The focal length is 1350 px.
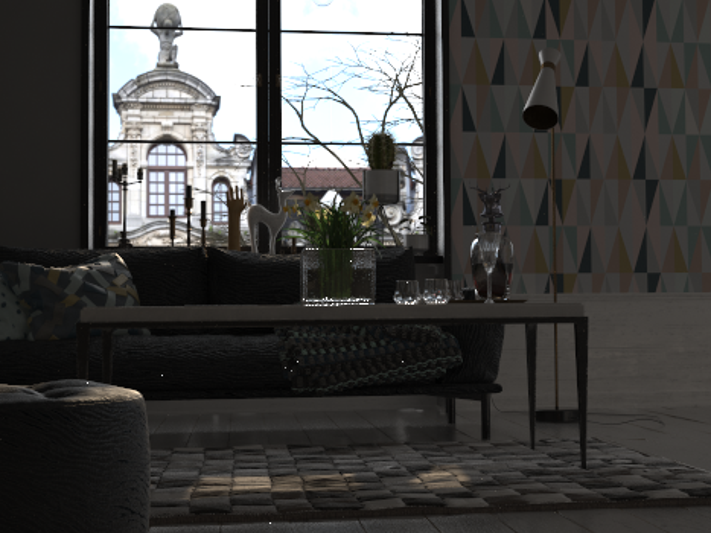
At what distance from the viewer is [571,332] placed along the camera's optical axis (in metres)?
6.92

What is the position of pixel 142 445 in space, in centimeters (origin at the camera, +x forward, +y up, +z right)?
(241, -31, -37)

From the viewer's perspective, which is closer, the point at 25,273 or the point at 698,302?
the point at 25,273

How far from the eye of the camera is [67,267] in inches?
213

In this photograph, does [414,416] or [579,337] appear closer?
[579,337]

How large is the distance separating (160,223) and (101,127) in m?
30.8

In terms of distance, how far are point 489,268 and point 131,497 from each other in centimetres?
208

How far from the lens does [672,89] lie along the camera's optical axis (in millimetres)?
7026

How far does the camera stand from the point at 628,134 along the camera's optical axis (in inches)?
275

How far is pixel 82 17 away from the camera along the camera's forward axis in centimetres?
676

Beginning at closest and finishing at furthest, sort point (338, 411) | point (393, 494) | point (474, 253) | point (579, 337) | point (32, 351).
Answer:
1. point (393, 494)
2. point (579, 337)
3. point (474, 253)
4. point (32, 351)
5. point (338, 411)

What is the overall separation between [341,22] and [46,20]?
31.9 meters

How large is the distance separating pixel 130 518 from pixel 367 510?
3.09 ft

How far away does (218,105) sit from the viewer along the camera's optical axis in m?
37.8

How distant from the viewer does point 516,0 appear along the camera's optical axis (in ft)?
22.9

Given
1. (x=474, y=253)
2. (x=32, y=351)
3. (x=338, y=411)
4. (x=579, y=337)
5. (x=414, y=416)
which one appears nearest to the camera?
(x=579, y=337)

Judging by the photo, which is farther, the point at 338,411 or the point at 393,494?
the point at 338,411

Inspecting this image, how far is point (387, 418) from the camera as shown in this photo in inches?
254

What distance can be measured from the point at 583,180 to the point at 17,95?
9.42ft

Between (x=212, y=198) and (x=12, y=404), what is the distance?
35.7 m

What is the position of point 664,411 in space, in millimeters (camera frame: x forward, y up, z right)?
(6492, -711, 1509)

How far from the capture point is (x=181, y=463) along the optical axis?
433 cm

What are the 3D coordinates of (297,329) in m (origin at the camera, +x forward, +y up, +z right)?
(5.22, -0.24, -0.22)
